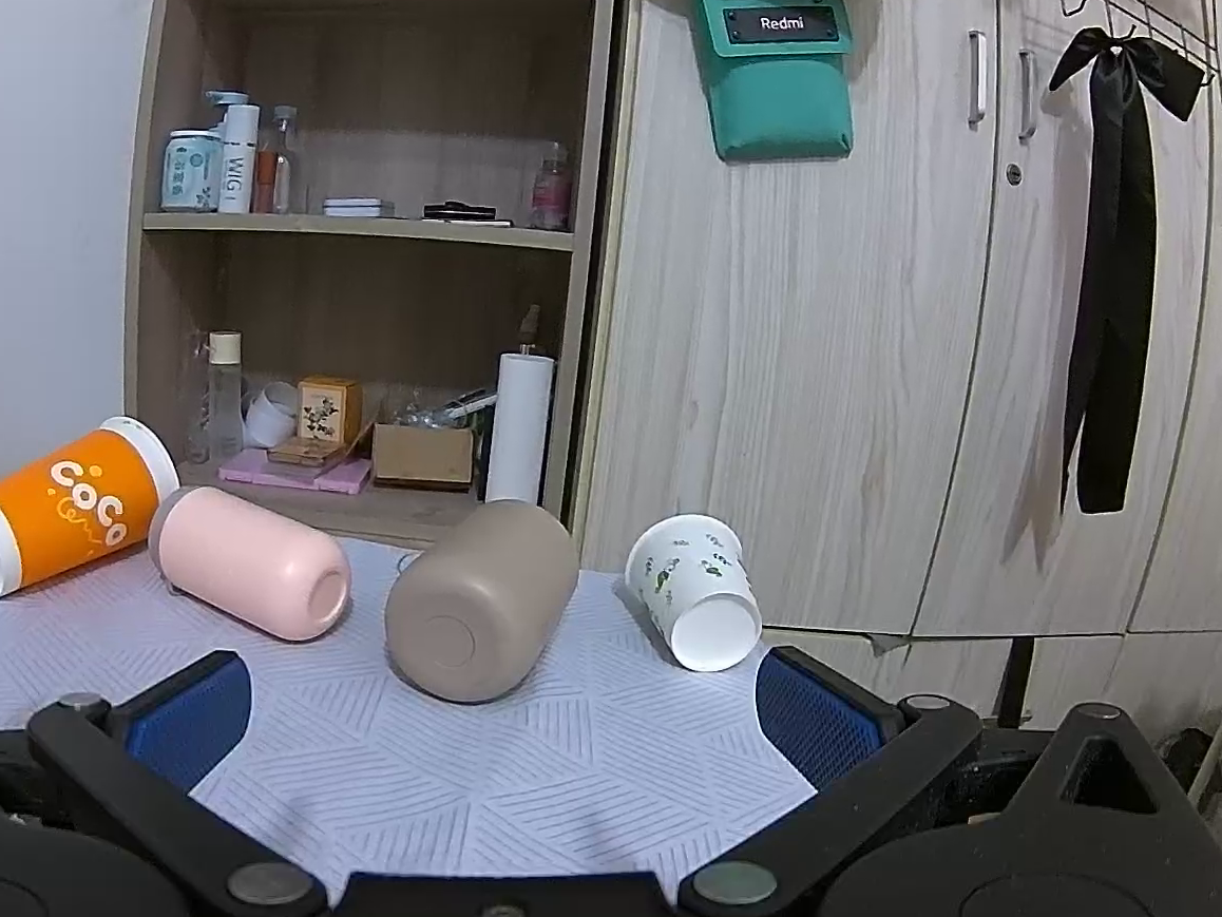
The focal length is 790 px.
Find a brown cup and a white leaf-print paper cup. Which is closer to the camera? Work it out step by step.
Brown cup: at (478, 602), depth ≈ 34.4 cm
White leaf-print paper cup: at (695, 593), depth ≈ 40.9 cm
Depths: 34.4 < 40.9
Answer: brown cup
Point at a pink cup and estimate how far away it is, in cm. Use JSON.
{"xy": [252, 575], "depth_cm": 39.1}
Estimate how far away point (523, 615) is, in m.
0.35
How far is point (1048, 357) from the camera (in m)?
0.68
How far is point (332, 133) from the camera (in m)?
0.98
